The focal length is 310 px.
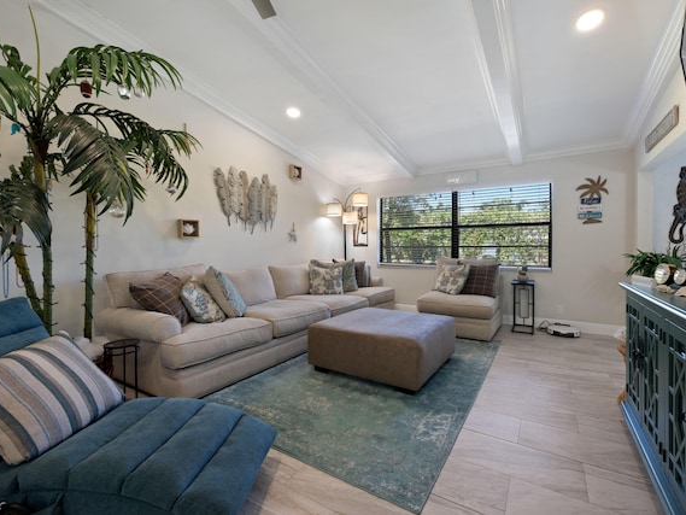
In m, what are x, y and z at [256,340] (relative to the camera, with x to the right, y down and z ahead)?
(-0.72, 0.70, 2.64)

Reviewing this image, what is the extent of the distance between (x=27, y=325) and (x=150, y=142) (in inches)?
48.7

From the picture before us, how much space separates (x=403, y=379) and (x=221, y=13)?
10.1 feet

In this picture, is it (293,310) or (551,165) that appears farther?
(551,165)

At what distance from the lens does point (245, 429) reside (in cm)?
143

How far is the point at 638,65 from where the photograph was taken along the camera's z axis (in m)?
2.42

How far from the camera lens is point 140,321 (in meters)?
2.28

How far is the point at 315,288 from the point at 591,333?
3.54 metres

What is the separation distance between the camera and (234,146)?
378 cm

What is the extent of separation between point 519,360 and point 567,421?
109 cm

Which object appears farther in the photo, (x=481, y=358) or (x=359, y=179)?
(x=359, y=179)

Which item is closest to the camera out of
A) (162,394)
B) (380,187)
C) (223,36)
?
(162,394)

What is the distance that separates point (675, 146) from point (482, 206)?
2.25 m

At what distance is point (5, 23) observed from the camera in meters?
2.23

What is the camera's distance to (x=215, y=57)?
9.61 feet

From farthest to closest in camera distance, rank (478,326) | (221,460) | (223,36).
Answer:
(478,326) > (223,36) > (221,460)

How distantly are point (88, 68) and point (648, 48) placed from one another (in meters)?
3.81

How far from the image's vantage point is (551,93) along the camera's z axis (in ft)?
9.45

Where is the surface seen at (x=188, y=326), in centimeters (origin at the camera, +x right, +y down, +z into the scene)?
(-122, 55, 253)

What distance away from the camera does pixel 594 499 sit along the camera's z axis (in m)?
1.28

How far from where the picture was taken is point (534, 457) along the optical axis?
5.08 ft

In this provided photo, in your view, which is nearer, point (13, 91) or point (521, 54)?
point (13, 91)

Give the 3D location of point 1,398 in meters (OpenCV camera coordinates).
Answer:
(-1.22, 0.50, 1.17)
